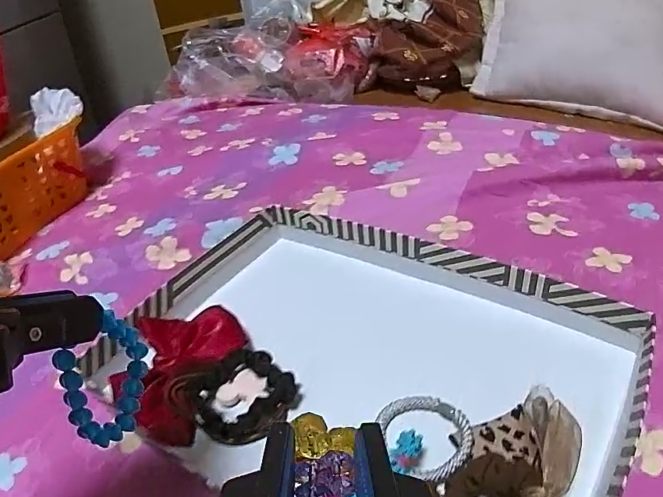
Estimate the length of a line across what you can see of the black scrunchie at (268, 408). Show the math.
Physical size ≈ 6.4 cm
Opposite edges: (197, 422), (287, 372)
Size in pixels = √((287 - 197)² + (422 - 372)²) = 103 px
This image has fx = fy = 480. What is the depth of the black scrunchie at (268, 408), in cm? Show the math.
Distance from the camera = focal length · physical size / size in pixels = 480 · 6.4 / 103 = 29.8 cm
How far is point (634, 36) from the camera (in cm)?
61.8
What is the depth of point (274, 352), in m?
0.334
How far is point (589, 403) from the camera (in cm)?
25.6
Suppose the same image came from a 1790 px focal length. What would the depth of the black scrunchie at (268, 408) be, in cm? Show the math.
Distance from the camera = focal length · physical size / size in pixels = 1790 · 6.4 / 103 = 111.2 cm
